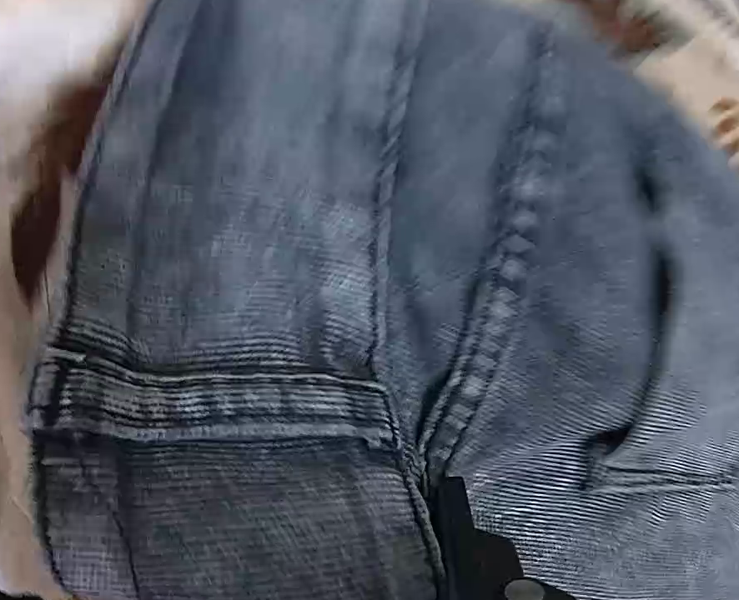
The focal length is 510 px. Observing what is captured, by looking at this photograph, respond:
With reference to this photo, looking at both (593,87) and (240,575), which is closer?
(240,575)

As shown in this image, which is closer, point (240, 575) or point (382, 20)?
point (240, 575)

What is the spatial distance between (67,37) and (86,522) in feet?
0.45

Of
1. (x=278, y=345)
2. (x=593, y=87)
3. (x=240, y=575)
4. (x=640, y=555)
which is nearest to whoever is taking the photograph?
(x=240, y=575)

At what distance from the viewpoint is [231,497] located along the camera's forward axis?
0.270 feet

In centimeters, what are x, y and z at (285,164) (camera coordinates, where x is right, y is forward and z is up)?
(-1.9, 11.2, 3.0)

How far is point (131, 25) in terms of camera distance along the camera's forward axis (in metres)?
0.13

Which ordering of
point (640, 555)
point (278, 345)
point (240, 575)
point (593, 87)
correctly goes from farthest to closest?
point (593, 87), point (640, 555), point (278, 345), point (240, 575)

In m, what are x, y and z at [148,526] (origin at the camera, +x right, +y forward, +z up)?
(-0.039, 0.078, -0.038)

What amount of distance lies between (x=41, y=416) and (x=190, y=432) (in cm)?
3.0

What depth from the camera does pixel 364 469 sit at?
9.1 cm

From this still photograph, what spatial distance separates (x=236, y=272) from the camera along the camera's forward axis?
0.10 meters

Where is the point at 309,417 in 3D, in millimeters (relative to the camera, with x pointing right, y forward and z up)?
(-11, 94, -22)

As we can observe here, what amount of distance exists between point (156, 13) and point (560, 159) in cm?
11.8

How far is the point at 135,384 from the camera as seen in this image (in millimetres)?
88

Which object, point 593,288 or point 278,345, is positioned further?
point 593,288

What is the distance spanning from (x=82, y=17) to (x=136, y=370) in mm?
120

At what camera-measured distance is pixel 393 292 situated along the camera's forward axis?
117 millimetres

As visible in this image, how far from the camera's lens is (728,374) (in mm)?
149

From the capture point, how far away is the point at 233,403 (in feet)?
0.30

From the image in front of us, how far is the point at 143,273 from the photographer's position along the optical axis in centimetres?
9.5

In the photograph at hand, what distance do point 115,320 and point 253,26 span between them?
81 millimetres

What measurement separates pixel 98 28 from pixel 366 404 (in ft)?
0.45
